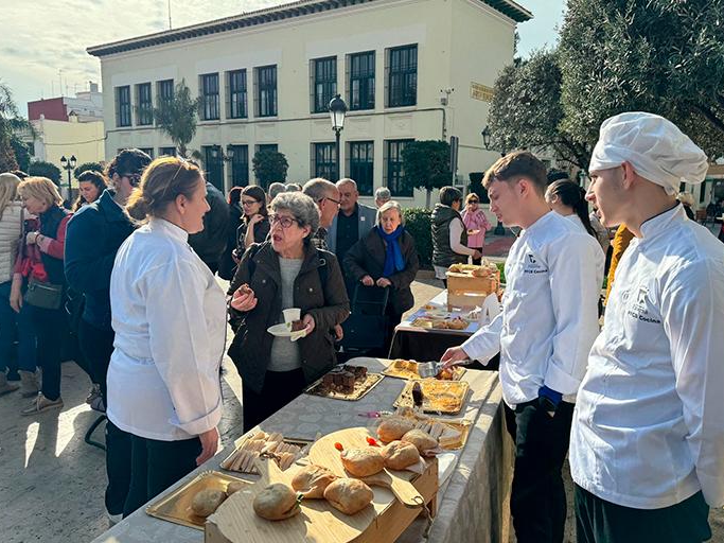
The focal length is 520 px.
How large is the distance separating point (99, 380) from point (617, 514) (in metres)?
3.26

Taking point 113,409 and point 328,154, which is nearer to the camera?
point 113,409

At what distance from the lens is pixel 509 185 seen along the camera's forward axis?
8.11 ft

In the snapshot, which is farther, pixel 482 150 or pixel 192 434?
pixel 482 150

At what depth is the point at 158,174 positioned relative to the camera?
222 cm

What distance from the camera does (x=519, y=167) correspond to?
2422 millimetres

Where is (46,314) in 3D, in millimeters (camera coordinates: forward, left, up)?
(4780, 2814, -383)

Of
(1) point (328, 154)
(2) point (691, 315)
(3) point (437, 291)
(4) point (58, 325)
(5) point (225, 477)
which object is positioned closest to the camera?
(2) point (691, 315)

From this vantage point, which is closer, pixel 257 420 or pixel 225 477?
pixel 225 477

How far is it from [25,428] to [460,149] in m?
21.9

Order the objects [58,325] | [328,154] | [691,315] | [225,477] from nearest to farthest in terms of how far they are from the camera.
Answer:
[691,315], [225,477], [58,325], [328,154]

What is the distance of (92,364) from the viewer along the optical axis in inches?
141

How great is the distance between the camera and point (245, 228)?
6.11m

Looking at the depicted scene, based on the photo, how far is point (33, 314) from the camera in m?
4.80

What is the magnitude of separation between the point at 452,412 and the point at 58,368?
13.1ft

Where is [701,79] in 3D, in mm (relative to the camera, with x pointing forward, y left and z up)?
(6033, -4034, 2287)

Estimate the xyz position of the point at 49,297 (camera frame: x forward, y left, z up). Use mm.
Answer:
(4570, 2664, -222)

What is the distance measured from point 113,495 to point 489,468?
206 cm

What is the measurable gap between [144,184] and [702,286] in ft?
6.78

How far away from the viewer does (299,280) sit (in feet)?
10.0

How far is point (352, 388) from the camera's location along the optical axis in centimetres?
292

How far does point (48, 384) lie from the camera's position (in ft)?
16.1

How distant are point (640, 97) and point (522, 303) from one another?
567 centimetres
